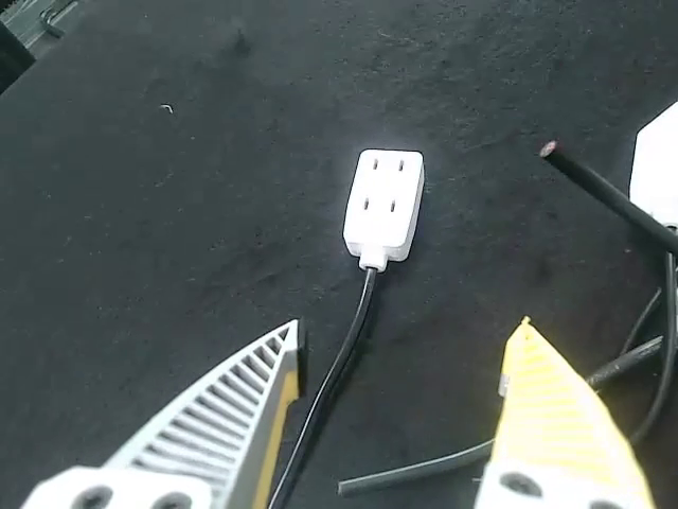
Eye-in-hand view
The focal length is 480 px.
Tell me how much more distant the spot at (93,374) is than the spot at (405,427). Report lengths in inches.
1.5 inches.
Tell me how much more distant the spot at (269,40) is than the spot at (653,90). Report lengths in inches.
2.8 inches.
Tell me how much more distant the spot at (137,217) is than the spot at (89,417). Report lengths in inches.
1.7 inches.
